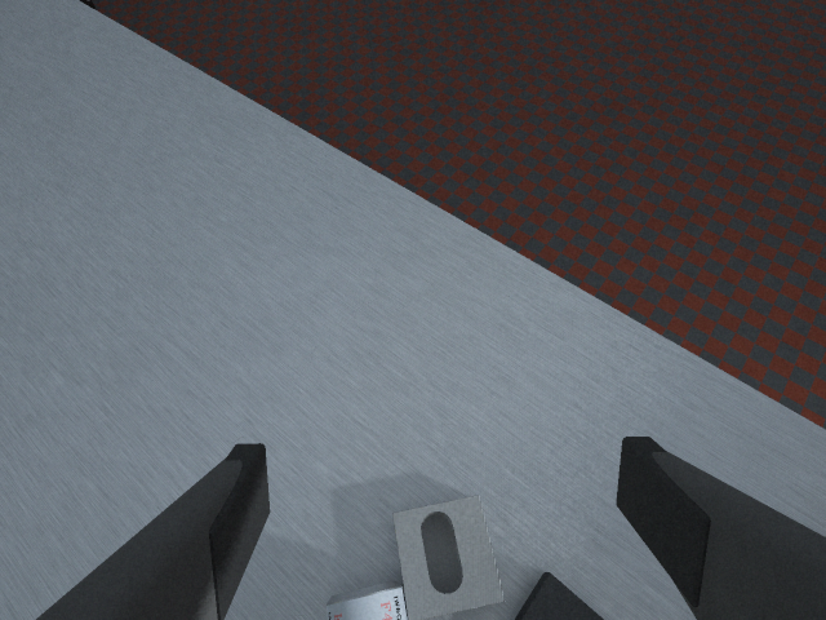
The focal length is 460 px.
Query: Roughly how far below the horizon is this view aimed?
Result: roughly 60°
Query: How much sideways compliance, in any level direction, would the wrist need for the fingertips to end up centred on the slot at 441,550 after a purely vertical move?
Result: roughly 0.8 centimeters
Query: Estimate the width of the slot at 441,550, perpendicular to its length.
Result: roughly 2.4 centimeters
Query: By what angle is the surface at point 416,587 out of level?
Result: roughly 0°
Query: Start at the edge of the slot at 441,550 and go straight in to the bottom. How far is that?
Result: roughly 2.3 centimeters
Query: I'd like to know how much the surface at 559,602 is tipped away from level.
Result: roughly 0°
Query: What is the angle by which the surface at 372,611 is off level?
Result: roughly 14°
